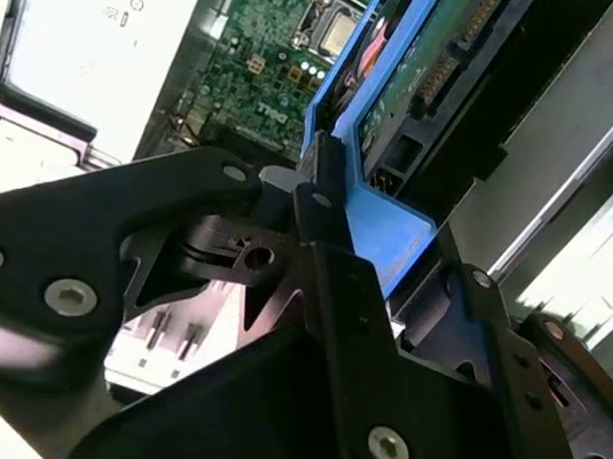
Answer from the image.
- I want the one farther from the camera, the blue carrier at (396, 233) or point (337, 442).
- The blue carrier at (396, 233)
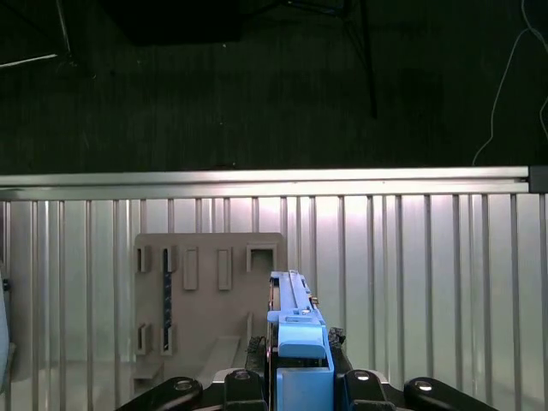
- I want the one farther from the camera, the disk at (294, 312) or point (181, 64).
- Point (181, 64)
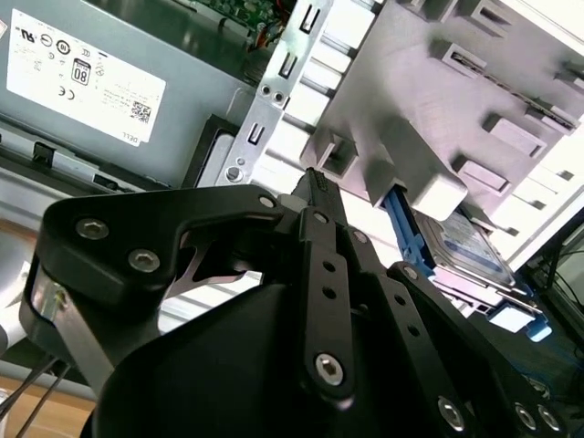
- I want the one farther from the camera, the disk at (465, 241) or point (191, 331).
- The disk at (465, 241)
